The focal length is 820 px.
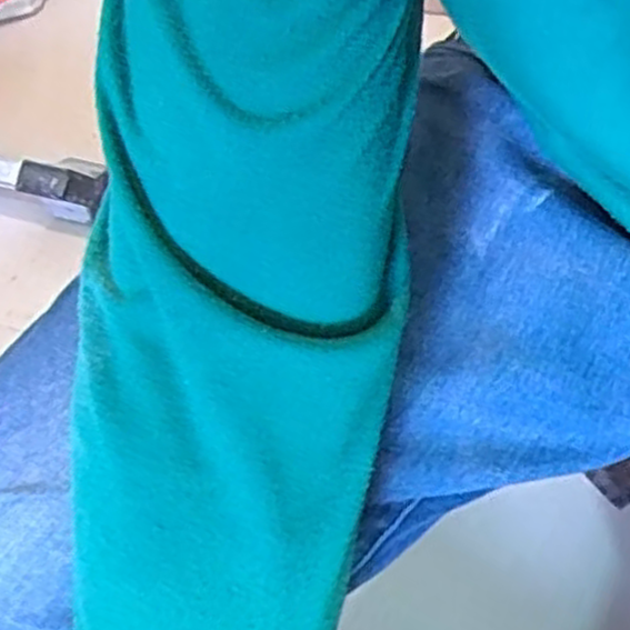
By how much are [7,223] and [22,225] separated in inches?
0.68

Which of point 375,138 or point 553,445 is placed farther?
point 553,445

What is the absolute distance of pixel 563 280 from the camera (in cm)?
32.4

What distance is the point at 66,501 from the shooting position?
316 millimetres

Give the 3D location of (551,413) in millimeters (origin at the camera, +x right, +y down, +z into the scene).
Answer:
(91, 37, 325)

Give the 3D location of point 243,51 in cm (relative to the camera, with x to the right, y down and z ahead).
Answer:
(-1.9, -7.1, 21.5)

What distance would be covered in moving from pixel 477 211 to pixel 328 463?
0.465 feet

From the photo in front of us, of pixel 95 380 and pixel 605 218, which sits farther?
pixel 605 218

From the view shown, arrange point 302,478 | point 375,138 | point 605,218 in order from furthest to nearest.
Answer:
point 605,218 > point 302,478 > point 375,138

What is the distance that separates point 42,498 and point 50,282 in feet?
1.630

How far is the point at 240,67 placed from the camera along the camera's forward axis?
21.6 cm

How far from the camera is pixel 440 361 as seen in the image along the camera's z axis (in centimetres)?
33.7

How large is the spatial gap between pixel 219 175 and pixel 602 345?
6.67 inches

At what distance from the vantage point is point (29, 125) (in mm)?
1042

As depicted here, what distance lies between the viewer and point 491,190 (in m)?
0.350

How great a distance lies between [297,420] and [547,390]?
115 mm

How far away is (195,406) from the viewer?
0.819ft

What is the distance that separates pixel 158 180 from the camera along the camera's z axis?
238 mm

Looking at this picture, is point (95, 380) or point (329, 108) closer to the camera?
point (329, 108)

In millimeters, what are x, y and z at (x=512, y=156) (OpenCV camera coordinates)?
(85, -69, 347)

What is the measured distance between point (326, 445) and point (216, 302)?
0.059 m

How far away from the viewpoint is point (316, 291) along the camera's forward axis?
0.809 ft

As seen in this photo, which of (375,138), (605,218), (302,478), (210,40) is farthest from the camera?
(605,218)
